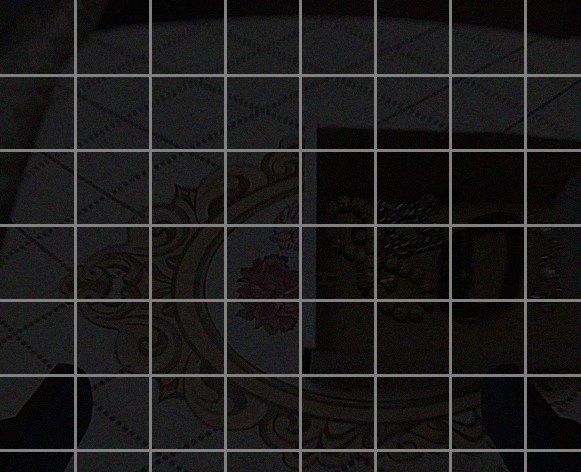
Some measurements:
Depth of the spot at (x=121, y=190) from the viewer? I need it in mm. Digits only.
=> 312
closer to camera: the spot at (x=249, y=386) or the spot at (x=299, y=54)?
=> spot at (x=249, y=386)
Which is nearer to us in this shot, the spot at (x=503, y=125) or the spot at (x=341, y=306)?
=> spot at (x=341, y=306)
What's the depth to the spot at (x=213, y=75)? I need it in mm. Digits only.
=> 356
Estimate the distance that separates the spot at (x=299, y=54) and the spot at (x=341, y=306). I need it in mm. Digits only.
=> 208
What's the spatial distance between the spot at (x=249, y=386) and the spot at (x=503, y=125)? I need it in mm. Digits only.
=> 261
